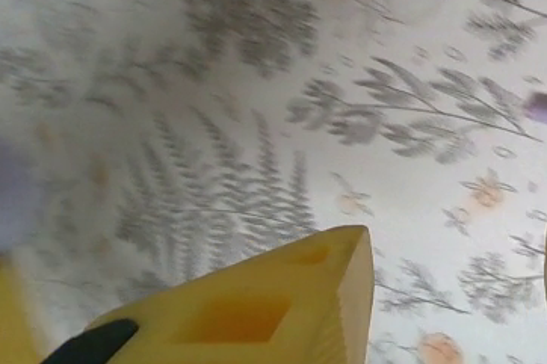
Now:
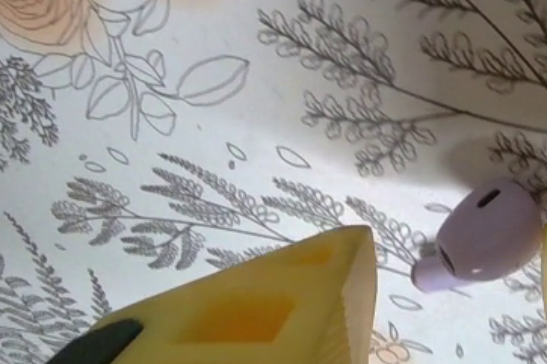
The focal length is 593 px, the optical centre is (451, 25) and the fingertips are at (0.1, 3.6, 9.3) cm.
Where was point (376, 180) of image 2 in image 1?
[499, 64]
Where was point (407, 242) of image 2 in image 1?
[510, 105]
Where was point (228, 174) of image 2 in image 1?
[413, 68]
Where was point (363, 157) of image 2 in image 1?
[494, 49]
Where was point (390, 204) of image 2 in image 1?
[504, 79]
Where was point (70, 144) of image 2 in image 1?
[318, 55]
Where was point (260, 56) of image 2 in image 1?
out of view
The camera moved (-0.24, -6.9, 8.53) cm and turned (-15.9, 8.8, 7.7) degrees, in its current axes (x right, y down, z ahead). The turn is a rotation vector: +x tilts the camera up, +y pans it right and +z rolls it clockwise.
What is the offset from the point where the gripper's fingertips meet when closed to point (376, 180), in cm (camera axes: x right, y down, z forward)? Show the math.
Same point in image 1: (499, 64)
Lens distortion: small
Corrected for the turn = (499, 64) rotated by (15.9, -8.8, -7.7) degrees = (401, -103)
Shift in y = -103 - 180 = -283 px
Pixels from centre = -103 - 25 = -128 px
Depth = (focal length × move down - pixels from centre × move ahead) / shift = (593 × (-6.9) - (-128) × 8.53) / (-283) = (-4091.7 - (-1091.84)) / (-283) = -2999.86 / (-283) = 10.6 cm
Right of the camera = (x - centre x) × depth / focal length = (376 - 451) × 10.6 / 593 = -1.3 cm
Down from the camera = (y - centre y) × depth / focal length = (180 - 25) × 10.6 / 593 = 2.8 cm
Offset = (right, down, depth) - fingertips = (-1.3, 2.8, 10.6) - (0.1, 3.6, 9.3) = (-1.4, -0.8, 1.3) cm
Between the fingers? maybe
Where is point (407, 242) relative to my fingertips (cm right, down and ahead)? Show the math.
Same point in image 1: (510, 105)
Lens distortion: small
Corrected for the turn = (510, 105) rotated by (15.9, -8.8, -7.7) degrees = (417, -63)
Shift in y = -63 - 242 = -305 px
Pixels from centre = -63 - 25 = -88 px
Depth = (focal length × move down - pixels from centre × move ahead) / shift = (593 × (-6.9) - (-88) × 8.53) / (-305) = (-4091.7 - (-750.64)) / (-305) = -3341.06 / (-305) = 11.0 cm
Right of the camera = (x - centre x) × depth / focal length = (407 - 451) × 11.0 / 593 = -0.8 cm
Down from the camera = (y - centre y) × depth / focal length = (242 - 25) × 11.0 / 593 = 4.0 cm
Offset = (right, down, depth) - fingertips = (-0.8, 4.0, 11.0) - (0.1, 3.6, 9.3) = (-0.9, 0.4, 1.7) cm
Between the fingers? maybe
